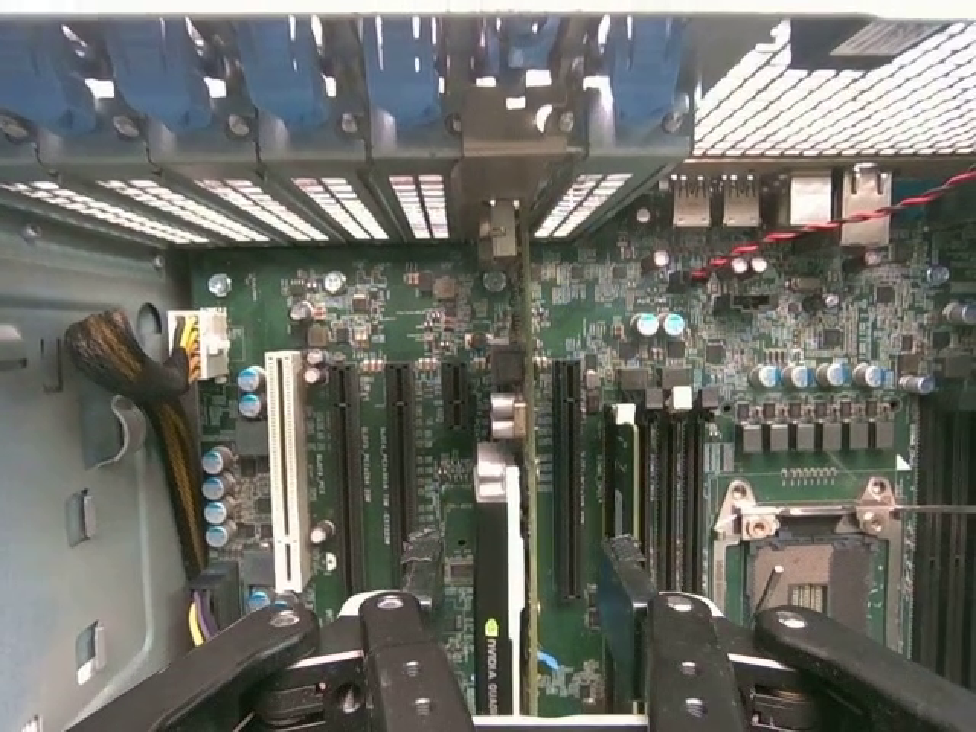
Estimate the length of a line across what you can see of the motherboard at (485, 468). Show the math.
True size ≈ 27.2 cm
Edges: (208, 510), (918, 404)
Apparent size = sqrt((918 - 208)^2 + (510 - 404)^2) = 718 px
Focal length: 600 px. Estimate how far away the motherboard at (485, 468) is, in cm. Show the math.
Distance from the camera = focal length * true size / apparent size = 600 * 27.2 / 718 = 22.7 cm
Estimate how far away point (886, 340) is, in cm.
22.9
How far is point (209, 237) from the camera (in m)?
0.194
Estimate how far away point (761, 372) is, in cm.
22.2
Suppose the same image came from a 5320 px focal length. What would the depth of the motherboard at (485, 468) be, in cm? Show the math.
Distance from the camera = focal length * true size / apparent size = 5320 * 27.2 / 718 = 201.5 cm
